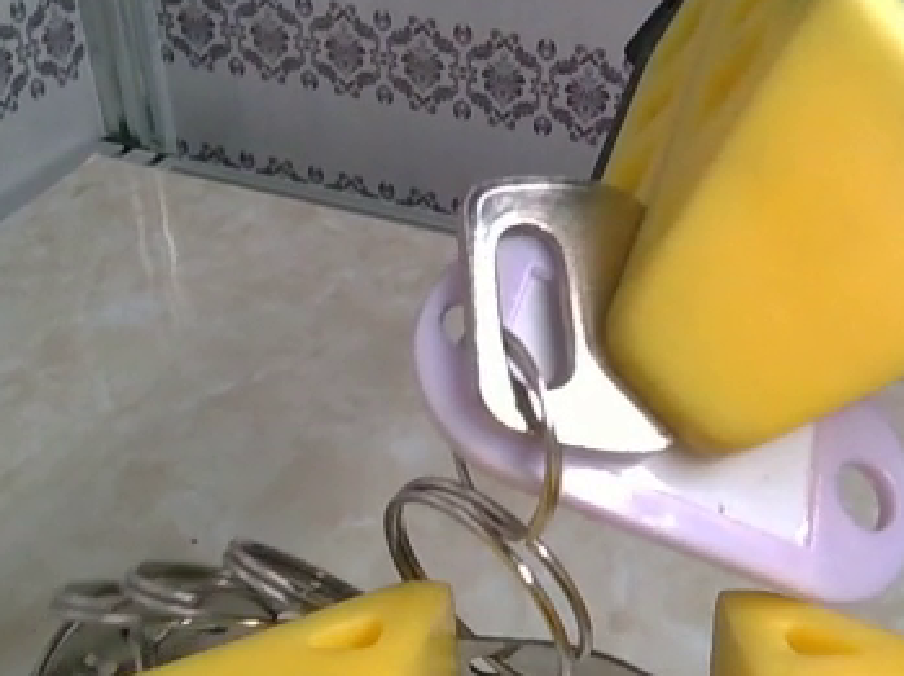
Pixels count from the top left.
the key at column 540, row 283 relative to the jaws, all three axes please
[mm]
left by 4, up by 33 and forward by 6
